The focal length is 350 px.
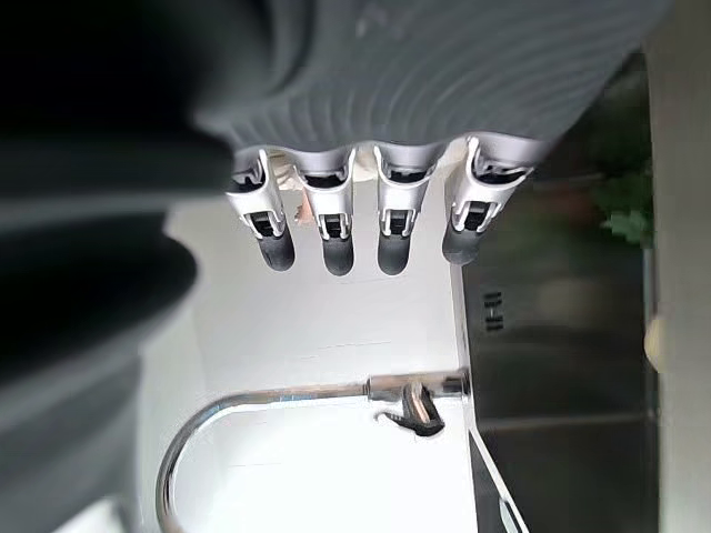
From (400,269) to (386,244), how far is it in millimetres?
20

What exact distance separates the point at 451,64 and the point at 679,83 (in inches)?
5.73

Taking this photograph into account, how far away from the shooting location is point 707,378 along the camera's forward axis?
13.4 cm

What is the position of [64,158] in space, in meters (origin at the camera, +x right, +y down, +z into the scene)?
(-0.038, -0.017, 0.048)

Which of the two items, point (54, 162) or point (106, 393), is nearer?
point (54, 162)

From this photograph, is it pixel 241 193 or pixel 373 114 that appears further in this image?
pixel 241 193

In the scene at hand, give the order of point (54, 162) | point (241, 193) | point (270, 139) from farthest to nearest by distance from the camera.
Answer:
point (241, 193), point (270, 139), point (54, 162)

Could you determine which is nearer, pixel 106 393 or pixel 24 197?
pixel 24 197

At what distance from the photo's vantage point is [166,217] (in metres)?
0.067

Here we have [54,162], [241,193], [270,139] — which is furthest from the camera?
[241,193]

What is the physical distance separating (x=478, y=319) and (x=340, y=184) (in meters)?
0.425

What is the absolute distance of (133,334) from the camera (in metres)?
0.066

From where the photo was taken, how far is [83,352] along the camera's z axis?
0.060 metres

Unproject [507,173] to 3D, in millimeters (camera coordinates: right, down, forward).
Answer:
(49, -32, 102)

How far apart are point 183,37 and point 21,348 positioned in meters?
0.051

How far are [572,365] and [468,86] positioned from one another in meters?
0.502

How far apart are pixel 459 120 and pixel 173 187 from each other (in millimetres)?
54

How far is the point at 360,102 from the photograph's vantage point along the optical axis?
2.42 inches

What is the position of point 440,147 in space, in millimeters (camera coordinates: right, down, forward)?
(22, -30, 77)

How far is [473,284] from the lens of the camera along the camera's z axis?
47.4 centimetres

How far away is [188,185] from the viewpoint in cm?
6.6

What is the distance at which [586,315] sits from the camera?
0.446 m

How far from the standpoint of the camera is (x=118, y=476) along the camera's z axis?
0.260 feet
